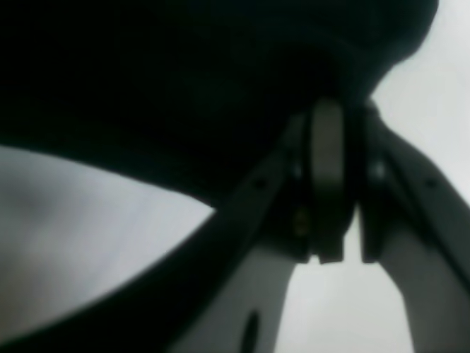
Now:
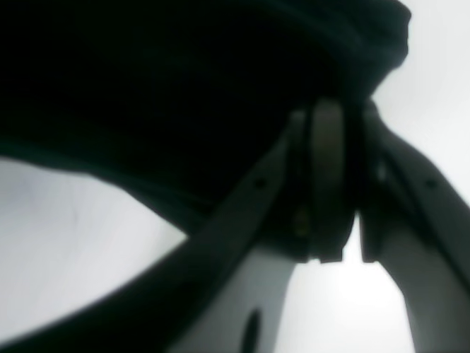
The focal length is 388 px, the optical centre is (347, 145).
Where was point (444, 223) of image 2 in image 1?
on the gripper
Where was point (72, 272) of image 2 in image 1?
hidden
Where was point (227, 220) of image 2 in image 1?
on the gripper
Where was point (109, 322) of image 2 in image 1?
on the gripper
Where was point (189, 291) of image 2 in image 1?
on the gripper
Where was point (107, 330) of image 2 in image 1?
on the gripper
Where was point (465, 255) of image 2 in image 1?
on the gripper
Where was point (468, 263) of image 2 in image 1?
on the gripper
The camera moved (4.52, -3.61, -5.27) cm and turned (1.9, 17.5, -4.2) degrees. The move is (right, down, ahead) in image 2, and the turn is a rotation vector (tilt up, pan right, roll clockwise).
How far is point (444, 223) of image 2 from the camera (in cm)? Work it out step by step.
In image 1: it moves with the camera, so can't triangulate
Estimated depth ≈ 7.1 cm
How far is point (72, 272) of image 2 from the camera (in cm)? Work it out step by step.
In image 1: hidden, so can't triangulate
Estimated depth ≈ 21.3 cm
